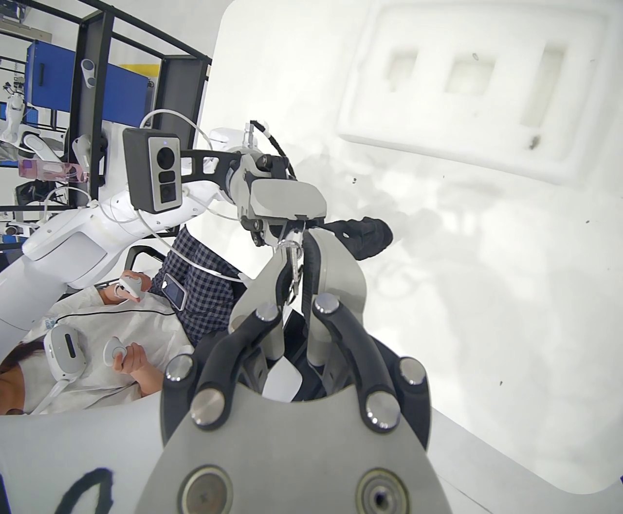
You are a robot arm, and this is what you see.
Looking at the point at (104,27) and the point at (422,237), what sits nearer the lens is the point at (422,237).
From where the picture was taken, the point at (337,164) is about 16.5 inches away.
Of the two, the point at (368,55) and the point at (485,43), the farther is the point at (368,55).
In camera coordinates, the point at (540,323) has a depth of 11.4 inches.
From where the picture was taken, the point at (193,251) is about 30.0 inches away.
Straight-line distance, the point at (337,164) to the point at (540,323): 15.1 inches.
